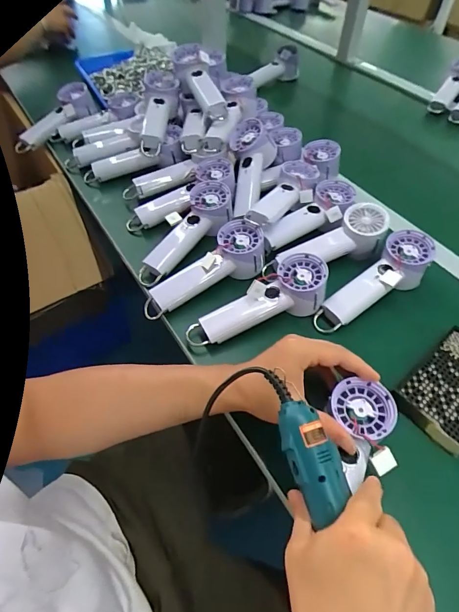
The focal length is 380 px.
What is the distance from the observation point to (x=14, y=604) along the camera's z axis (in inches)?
10.79

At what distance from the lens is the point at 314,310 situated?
503mm

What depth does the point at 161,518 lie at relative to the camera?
1.718ft

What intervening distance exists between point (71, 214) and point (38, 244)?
8.1 centimetres

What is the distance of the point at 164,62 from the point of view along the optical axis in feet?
2.93

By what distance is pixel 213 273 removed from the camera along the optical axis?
518 mm

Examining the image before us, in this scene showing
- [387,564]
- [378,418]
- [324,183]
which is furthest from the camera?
[324,183]

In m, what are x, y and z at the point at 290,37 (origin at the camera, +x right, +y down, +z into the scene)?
(0.211, -0.931, 1.309)

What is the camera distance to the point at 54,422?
1.376 feet

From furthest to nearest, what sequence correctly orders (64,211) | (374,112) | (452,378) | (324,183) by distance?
1. (374,112)
2. (64,211)
3. (324,183)
4. (452,378)

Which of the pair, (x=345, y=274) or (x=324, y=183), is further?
(x=324, y=183)

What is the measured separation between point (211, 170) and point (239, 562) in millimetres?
586

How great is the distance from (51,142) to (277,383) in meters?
0.71

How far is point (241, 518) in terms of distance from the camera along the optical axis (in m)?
0.52

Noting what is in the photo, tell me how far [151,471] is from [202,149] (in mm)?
522

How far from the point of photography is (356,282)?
514 mm

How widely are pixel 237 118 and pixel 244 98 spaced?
0.04 metres

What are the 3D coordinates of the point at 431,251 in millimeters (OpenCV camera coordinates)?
(276, -74, 515)

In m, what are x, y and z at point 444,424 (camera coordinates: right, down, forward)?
(0.234, 0.129, 0.411)

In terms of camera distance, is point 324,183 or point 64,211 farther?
point 64,211

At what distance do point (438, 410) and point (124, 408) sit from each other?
350mm

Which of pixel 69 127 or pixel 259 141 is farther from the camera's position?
pixel 69 127

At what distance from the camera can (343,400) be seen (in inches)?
15.23
